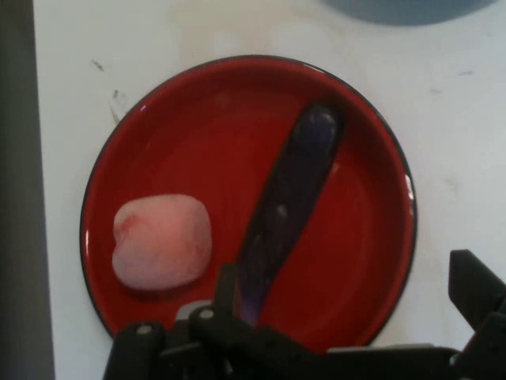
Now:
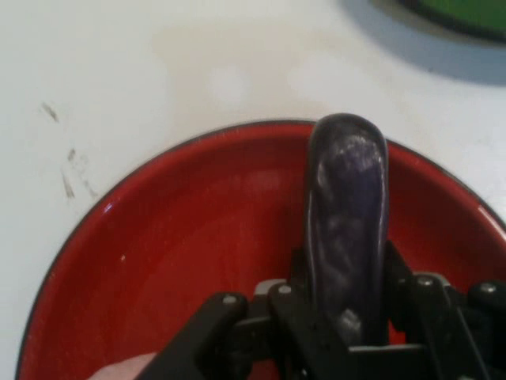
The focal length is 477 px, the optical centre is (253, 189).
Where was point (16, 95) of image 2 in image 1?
[71, 54]
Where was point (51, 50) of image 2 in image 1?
[93, 20]
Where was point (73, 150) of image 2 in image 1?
[115, 91]
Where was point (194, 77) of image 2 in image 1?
[197, 34]
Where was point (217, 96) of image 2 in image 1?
[214, 46]
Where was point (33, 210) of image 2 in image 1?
[92, 133]
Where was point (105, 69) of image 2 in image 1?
[133, 31]
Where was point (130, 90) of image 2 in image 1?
[152, 46]
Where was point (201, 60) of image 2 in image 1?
[201, 21]
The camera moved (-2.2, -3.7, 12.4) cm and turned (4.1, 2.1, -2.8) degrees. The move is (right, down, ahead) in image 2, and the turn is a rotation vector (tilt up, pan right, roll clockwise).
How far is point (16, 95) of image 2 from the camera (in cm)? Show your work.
Match in image 1: (71, 54)
Lens distortion: small
With the camera's turn undone = (71, 54) rotated by (-4.1, -2.1, 2.8) degrees = (60, 79)
Parallax in x = 60 - 16 = 44 px
Pixels from centre = 60 - 253 = -193 px
Depth = (focal length · move right - pixels from centre · move ahead) / parallax = (477 · (-2.2) - (-193) · 12.4) / 44 = (-1049.4 - (-2393.2)) / 44 = 1343.8 / 44 = 30.5 cm
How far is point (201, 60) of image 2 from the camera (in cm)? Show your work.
Match in image 1: (201, 21)
Lens distortion: small
With the camera's turn undone = (201, 21) rotated by (-4.1, -2.1, 2.8) degrees = (192, 55)
Parallax in x = 192 - 201 = -9 px, too small to triangulate
Depth by eye ≈ 29.6 cm
